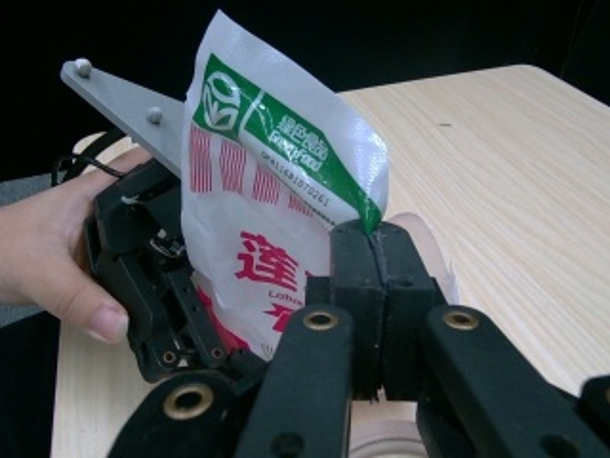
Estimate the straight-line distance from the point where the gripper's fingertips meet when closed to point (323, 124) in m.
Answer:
0.04

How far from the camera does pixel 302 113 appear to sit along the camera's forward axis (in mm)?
104

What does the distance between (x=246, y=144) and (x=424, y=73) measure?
1477mm

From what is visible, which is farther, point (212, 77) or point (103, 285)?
point (103, 285)

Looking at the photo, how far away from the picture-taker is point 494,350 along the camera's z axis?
0.200ft

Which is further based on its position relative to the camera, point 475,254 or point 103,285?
point 475,254

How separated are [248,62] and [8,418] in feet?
1.09

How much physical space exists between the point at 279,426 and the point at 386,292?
0.04 meters

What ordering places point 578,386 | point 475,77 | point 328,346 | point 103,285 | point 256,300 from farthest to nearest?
point 475,77 → point 578,386 → point 103,285 → point 256,300 → point 328,346

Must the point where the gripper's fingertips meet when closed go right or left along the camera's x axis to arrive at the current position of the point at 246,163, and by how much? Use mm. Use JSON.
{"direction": "left", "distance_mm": 32}

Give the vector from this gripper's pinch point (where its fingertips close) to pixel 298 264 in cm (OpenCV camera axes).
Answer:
(-1.7, 0.4, 1.6)

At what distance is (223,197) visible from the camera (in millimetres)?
130

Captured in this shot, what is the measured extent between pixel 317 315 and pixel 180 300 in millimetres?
132

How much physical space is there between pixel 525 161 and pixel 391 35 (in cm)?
102.7

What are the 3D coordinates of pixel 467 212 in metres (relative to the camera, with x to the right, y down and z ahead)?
(0.140, -0.014, 0.347)

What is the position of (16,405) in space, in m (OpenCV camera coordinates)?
(-0.210, 0.129, 0.313)

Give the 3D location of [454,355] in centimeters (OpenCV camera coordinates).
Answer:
(2.3, 1.9, 6.1)

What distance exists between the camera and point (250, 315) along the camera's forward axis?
0.16 metres

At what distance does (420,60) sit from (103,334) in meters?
1.43

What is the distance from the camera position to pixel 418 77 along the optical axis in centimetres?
142.5

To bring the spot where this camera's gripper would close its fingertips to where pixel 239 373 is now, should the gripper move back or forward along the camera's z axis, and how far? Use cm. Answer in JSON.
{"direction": "forward", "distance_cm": 7.0}

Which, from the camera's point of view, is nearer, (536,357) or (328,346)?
(328,346)

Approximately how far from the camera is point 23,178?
4.021 ft

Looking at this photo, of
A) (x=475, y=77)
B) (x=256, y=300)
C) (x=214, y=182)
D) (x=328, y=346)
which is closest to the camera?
(x=328, y=346)

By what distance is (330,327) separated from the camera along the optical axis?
0.226ft

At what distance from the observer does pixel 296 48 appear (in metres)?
1.19

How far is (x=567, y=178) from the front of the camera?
0.38 m
